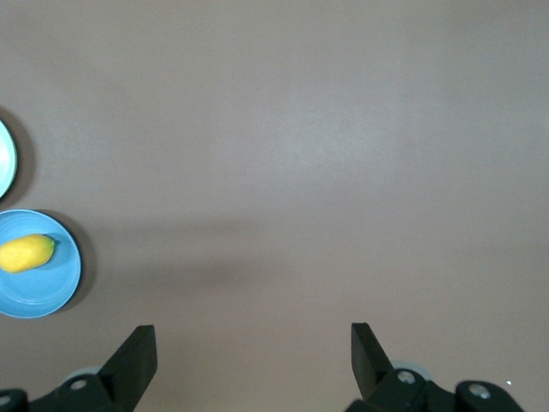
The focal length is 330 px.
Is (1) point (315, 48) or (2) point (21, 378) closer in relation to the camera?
(1) point (315, 48)

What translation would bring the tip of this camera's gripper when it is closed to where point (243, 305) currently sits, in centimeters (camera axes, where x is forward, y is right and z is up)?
(46.6, -5.3, -12.7)

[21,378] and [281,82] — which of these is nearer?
[281,82]

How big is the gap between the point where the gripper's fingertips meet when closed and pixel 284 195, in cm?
45.1

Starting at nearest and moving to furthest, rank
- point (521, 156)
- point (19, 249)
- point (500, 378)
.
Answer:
point (19, 249), point (521, 156), point (500, 378)

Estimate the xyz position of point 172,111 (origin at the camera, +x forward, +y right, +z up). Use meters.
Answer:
(0.589, -0.185, 0.171)

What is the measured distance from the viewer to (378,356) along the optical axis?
0.388 feet

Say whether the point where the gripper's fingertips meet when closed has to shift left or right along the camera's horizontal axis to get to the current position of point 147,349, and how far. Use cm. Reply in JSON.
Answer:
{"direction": "left", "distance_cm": 4.4}

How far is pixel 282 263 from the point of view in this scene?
0.621 metres

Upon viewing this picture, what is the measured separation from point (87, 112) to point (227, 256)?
0.361 meters

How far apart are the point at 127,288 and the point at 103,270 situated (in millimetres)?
56

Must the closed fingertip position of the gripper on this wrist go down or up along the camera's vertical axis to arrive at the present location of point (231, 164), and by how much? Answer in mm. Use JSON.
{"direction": "up", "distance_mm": 137}

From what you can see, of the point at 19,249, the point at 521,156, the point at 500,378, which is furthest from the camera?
the point at 500,378

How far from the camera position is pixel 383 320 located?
63.6 cm

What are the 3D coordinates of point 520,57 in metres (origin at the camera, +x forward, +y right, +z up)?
(0.585, 0.433, 0.266)

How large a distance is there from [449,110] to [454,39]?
12.3 cm

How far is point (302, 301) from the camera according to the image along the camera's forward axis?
629 millimetres

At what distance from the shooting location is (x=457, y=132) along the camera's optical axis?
1.962 feet

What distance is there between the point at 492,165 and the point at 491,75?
0.526ft

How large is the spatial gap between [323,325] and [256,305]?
136 millimetres

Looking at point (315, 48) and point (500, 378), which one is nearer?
point (315, 48)

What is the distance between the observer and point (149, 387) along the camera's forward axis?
64.6cm

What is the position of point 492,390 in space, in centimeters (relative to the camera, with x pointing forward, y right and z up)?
(9.4, 6.2, -5.2)

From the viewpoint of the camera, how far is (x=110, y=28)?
0.572 metres

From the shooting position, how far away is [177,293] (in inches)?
24.63

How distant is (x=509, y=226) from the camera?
2.027 feet

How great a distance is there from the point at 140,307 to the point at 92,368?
159 mm
